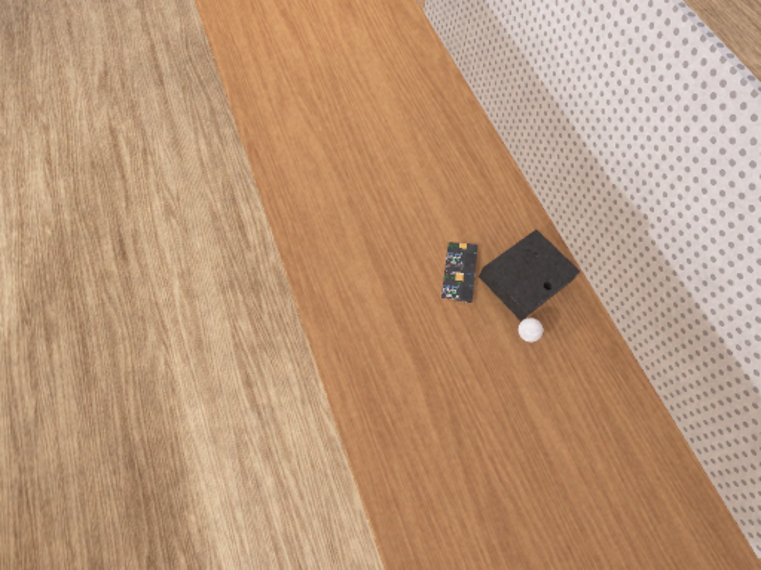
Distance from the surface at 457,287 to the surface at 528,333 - 14.6 centimeters
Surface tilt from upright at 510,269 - 90 deg
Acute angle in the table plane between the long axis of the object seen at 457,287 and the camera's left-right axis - 80 deg
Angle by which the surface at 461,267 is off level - 8 deg
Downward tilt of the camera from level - 64 deg
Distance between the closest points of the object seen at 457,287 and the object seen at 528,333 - 8.8 centimeters
